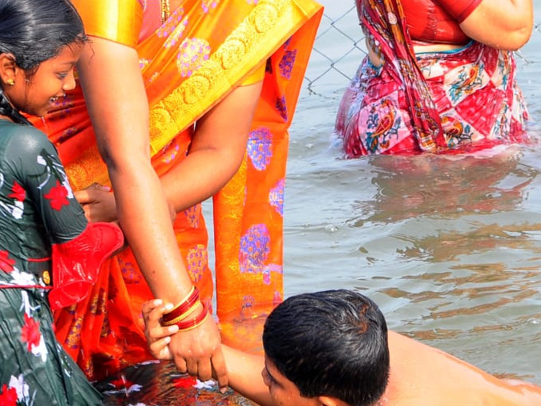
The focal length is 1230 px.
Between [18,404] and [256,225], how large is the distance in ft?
4.19

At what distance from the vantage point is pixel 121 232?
3.63 m

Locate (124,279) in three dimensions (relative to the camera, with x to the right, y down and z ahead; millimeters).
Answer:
(-496, 260, 4177)

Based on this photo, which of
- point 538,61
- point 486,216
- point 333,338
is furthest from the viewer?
point 538,61

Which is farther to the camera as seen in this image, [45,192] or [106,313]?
[106,313]

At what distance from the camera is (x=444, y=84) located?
5864 millimetres

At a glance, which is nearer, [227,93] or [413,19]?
[227,93]

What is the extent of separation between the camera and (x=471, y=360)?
4.15 meters

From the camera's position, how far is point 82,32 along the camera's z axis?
3375 mm

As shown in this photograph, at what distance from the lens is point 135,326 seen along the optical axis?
13.5ft

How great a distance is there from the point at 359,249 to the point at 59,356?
1957 mm

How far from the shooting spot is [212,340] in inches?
138

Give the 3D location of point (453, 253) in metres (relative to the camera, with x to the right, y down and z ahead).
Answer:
(0.74, 0.21, 5.04)

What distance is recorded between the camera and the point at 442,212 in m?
5.42

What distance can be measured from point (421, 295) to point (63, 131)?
1.55 meters

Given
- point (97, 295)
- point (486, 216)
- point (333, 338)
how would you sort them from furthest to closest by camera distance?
point (486, 216)
point (97, 295)
point (333, 338)

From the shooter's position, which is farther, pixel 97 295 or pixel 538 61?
pixel 538 61

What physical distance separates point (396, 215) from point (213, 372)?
6.85 feet

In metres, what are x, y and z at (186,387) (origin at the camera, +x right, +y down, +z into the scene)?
(-0.28, 0.60, 4.06)

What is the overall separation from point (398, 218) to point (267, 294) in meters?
1.17

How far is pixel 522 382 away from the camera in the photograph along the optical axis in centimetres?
393

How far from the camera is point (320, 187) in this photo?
234 inches

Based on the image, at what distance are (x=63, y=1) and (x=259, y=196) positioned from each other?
4.25ft
